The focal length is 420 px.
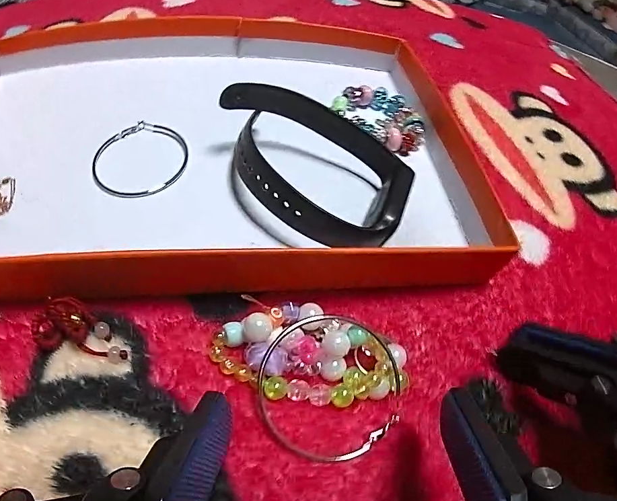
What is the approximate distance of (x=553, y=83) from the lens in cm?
35.1

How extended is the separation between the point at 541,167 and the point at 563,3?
2.173 m

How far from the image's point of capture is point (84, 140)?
0.194 m

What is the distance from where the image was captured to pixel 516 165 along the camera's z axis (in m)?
0.249

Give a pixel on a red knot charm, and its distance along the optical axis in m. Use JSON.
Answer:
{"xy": [66, 325], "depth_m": 0.131}

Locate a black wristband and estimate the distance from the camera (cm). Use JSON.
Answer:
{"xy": [321, 171], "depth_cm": 20.7}

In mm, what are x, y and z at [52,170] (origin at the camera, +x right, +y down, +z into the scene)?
(-130, -43, 178)

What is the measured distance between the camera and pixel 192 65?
248mm

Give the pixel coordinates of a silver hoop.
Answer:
[141, 157]

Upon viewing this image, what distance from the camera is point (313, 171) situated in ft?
0.674

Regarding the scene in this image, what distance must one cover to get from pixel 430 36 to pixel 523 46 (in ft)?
0.510

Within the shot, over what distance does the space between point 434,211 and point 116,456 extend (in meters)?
0.180

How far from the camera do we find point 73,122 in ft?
0.659

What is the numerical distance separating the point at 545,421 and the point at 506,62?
1.153ft

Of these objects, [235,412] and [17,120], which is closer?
[235,412]

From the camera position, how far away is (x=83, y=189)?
0.174 meters

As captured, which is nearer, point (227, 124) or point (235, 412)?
point (235, 412)

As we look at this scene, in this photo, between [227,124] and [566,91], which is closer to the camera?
[227,124]

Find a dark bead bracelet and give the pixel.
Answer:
(389, 117)

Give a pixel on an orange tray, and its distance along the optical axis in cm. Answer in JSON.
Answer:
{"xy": [200, 273], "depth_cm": 14.1}

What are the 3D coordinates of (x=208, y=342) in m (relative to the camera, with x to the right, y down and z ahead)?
(-0.036, 0.033, 0.143)

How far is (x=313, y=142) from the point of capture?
0.717 ft
